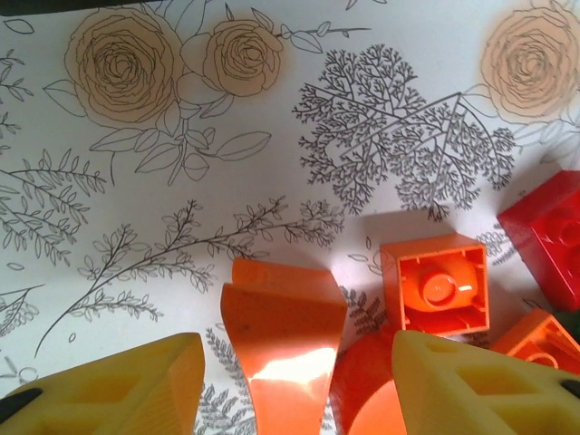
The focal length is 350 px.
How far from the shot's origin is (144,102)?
0.124 meters

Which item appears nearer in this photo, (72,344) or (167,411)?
(167,411)

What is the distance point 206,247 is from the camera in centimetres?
13.3

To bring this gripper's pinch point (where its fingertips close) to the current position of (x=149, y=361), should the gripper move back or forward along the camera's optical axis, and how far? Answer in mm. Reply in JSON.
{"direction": "back", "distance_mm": 20}

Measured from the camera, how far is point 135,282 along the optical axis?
0.133 metres

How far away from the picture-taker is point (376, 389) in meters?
0.113

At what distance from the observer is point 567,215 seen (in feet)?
0.386

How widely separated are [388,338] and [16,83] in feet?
0.525

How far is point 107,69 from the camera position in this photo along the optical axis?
12.1cm

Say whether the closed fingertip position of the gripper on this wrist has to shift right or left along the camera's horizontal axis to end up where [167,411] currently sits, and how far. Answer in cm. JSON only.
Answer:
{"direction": "left", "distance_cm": 2.6}

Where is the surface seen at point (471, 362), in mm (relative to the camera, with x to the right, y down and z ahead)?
(36, 29, 71)

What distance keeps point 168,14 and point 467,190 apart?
0.412ft

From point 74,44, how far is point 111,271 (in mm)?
81

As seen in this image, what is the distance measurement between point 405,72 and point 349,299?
0.087 meters

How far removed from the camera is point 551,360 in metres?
0.123

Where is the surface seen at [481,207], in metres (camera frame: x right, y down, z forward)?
(0.073, -0.004, 0.136)

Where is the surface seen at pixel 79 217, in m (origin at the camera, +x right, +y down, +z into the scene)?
(-0.078, 0.000, 0.129)

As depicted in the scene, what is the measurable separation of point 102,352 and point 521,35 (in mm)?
197

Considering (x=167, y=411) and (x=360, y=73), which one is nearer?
(x=167, y=411)

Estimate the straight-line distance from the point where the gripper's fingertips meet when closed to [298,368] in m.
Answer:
0.014

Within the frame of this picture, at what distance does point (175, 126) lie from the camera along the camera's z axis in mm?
126

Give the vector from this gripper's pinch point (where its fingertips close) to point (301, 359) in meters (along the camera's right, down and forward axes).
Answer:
(0.001, 0.007, 0.010)

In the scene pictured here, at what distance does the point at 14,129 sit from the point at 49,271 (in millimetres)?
52

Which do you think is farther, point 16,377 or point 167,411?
point 16,377

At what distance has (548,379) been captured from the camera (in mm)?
64
